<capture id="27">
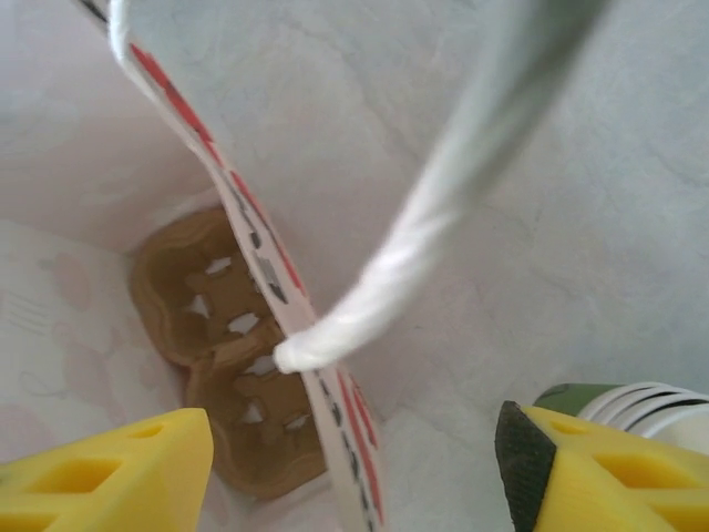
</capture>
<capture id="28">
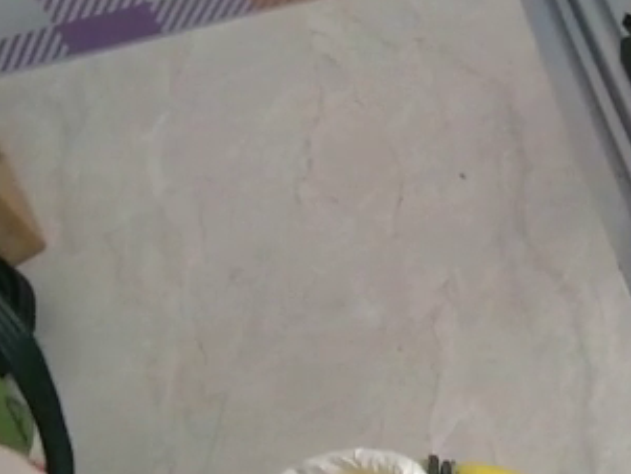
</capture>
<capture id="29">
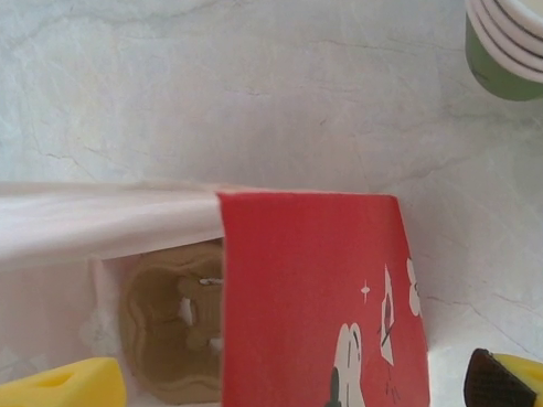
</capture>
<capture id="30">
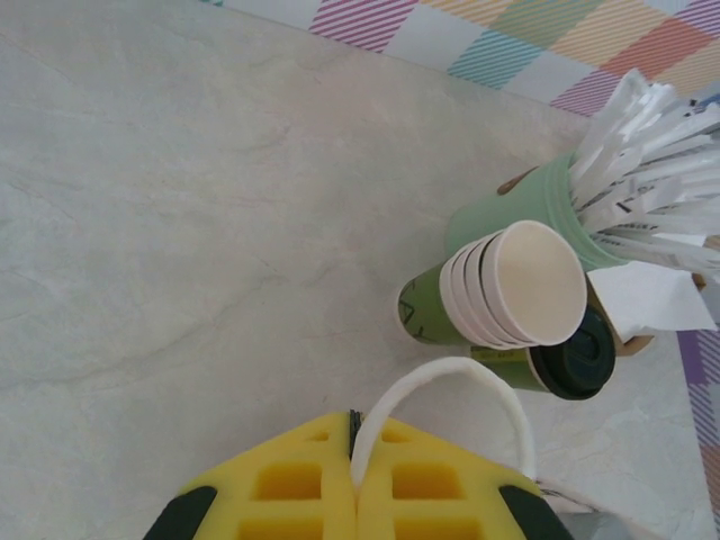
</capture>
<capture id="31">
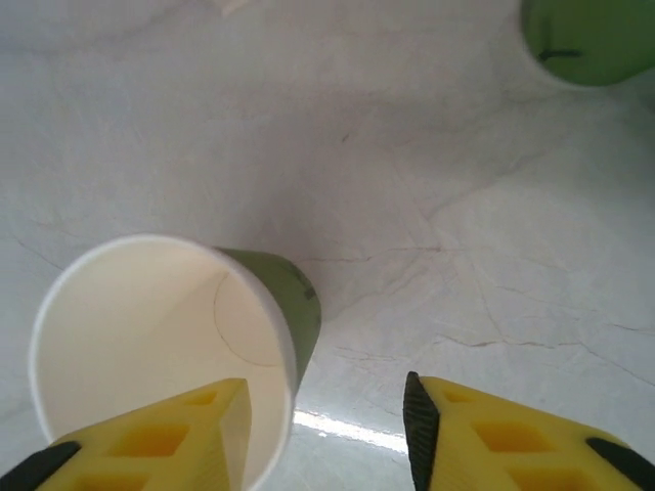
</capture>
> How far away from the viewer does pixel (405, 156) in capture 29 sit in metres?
0.287 meters.
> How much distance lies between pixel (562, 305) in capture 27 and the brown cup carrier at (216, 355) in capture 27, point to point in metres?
0.271 meters.
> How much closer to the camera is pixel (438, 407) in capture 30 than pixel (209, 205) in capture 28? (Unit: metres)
0.132 meters.
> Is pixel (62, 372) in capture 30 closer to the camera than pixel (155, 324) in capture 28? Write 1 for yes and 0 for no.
1
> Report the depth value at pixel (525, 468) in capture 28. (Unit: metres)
0.393 meters.
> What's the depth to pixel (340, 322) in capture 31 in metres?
0.220 meters.
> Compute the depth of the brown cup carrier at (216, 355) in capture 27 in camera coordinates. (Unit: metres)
0.341 meters.
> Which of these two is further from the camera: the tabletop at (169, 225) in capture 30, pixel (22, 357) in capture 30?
The tabletop at (169, 225) in capture 30.
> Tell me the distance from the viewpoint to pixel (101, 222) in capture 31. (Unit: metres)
0.244 meters.
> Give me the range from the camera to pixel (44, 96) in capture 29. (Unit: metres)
0.385 meters.
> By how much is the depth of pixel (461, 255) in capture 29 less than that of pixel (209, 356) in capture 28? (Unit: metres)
0.211 meters.
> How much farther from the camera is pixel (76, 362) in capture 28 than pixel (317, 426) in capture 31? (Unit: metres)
0.288 meters.
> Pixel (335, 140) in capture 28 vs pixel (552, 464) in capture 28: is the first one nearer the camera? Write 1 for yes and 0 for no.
0
